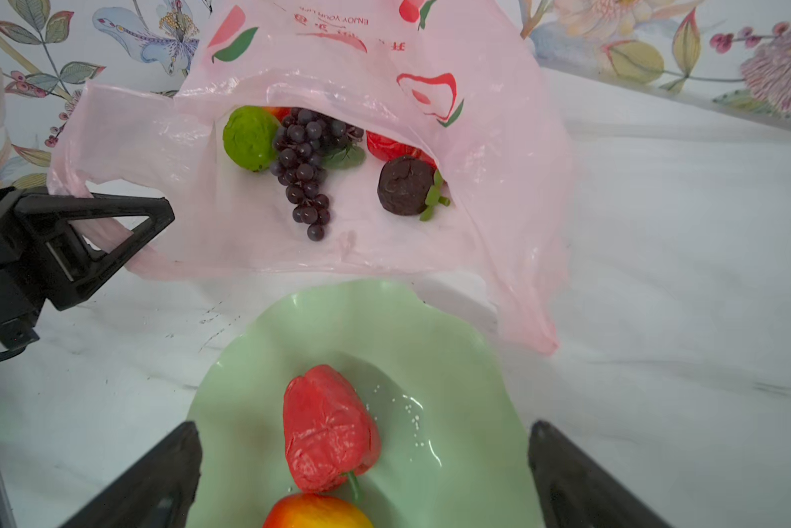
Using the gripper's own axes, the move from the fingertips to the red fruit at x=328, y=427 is 1.9 centimetres to the left, 10.7 centimetres down and 8.5 centimetres forward.
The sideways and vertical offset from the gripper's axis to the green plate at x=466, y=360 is 7.3 centimetres to the right and 7.6 centimetres down.
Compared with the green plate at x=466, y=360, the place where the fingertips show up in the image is lower.
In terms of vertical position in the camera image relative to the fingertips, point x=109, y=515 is further down.
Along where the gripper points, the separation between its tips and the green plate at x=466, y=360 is 10.7 centimetres.
